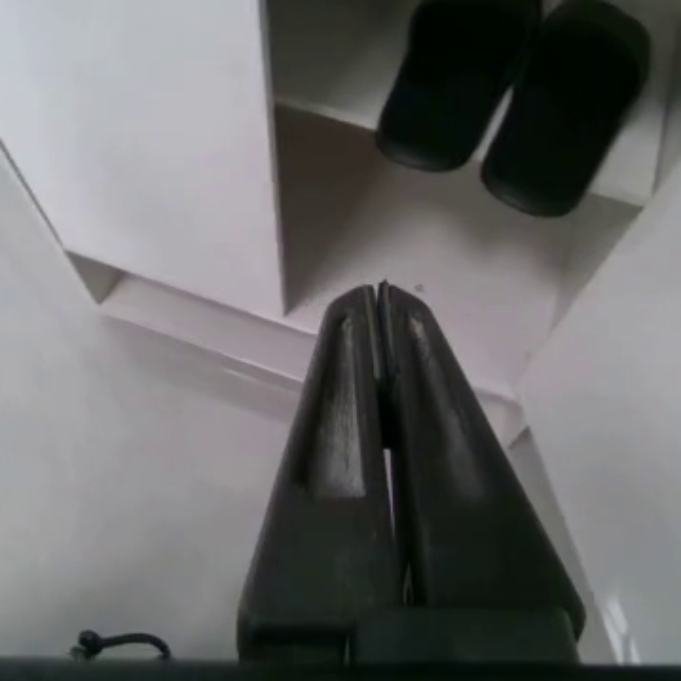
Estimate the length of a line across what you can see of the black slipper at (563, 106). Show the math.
True span ≈ 8.9 cm
Edge pixels: (517, 83), (616, 133)
Apparent span = sqrt((616 - 517)^2 + (133 - 83)^2) = 111 px
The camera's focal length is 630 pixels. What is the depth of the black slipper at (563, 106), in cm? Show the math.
Depth = focal length * true span / apparent span = 630 * 8.9 / 111 = 50.5 cm
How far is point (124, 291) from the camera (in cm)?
86.1
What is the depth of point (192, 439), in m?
0.81
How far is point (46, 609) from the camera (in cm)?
73.6
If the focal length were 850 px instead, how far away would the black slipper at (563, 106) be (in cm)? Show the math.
Depth = focal length * true span / apparent span = 850 * 8.9 / 111 = 68.2 cm
